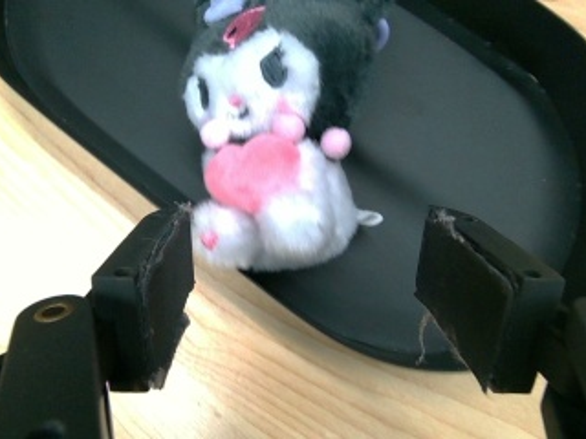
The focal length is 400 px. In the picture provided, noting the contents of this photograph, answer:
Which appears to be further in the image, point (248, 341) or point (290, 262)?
point (248, 341)

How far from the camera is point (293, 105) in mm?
126

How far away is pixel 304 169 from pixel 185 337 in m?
0.090

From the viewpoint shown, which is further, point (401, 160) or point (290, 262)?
point (401, 160)

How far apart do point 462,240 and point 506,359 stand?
2.5 cm

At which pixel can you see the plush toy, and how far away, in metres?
[281, 154], 0.122 metres

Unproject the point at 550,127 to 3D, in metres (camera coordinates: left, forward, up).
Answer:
(-0.115, 0.183, 0.041)

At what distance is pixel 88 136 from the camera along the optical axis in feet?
0.570

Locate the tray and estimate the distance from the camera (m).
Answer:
(480, 119), 0.183 m

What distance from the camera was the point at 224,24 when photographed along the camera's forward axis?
13.8 cm

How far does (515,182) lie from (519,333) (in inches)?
4.90

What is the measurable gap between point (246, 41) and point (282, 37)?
0.013 m

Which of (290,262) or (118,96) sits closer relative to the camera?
(290,262)

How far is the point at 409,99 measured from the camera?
0.601 feet

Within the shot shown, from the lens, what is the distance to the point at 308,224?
11.6 centimetres

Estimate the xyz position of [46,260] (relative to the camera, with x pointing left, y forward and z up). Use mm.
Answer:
(106, 166, -18)

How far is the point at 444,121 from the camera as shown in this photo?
18.2 cm

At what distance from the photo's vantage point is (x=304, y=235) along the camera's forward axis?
0.383 ft

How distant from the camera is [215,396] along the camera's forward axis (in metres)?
0.160
